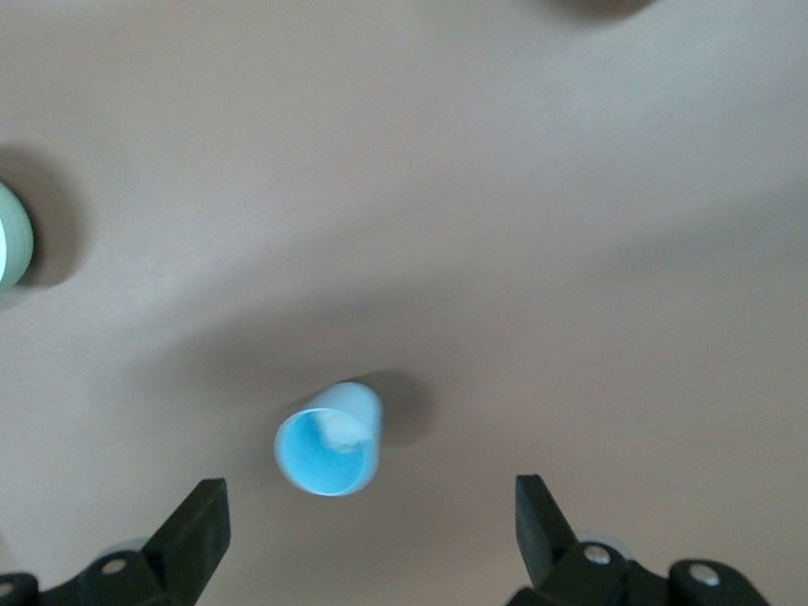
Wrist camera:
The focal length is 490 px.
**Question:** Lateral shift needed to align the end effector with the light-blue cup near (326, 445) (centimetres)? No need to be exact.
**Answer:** left by 6 cm

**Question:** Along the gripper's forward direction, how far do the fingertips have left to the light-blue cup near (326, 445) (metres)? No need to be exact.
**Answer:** 0.25 m

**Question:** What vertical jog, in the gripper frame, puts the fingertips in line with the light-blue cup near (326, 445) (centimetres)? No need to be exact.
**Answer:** down by 9 cm

